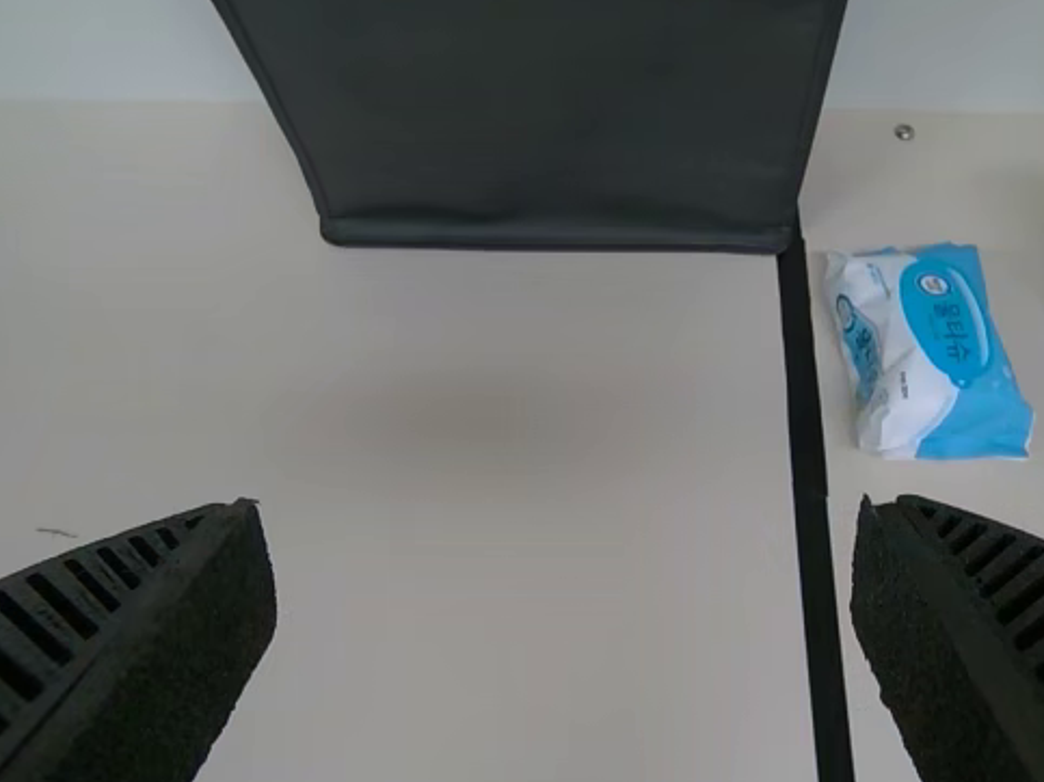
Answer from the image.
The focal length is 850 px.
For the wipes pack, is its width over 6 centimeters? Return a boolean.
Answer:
true
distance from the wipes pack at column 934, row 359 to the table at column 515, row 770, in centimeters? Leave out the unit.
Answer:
29.7
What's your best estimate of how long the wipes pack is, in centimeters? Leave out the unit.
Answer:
12.3
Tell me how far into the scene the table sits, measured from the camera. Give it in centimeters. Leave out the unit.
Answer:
40.6
